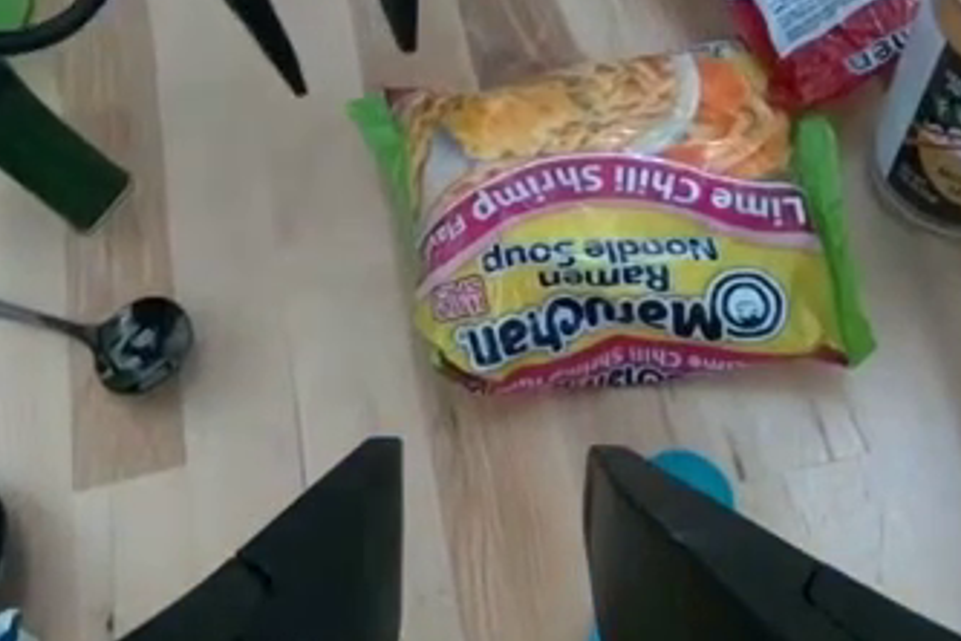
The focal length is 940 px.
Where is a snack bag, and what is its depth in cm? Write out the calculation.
Pixel: (619, 197)
Endpoints: (419, 255), (839, 196)
Size in pixels = √((839 - 419)² + (255 - 196)²) = 424 px
Real size ≈ 12.8 cm
Distance from the camera = focal length · real size / size in pixels = 940 · 12.8 / 424 = 28.4 cm
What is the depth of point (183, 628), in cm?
6.3
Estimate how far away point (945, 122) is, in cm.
24.4
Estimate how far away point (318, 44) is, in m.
0.384
